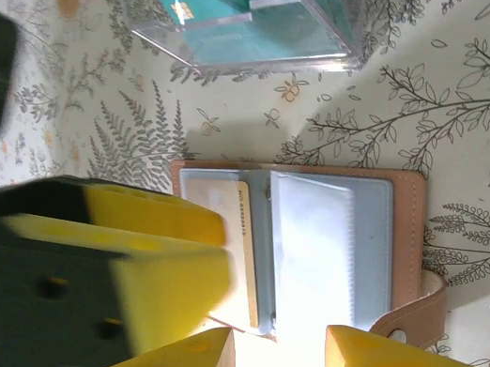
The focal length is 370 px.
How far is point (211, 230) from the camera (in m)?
0.17
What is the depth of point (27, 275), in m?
0.09
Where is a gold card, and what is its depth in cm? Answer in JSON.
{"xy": [226, 197], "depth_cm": 20.2}
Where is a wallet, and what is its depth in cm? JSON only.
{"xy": [326, 239], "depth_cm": 16.8}
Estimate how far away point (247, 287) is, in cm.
20.6
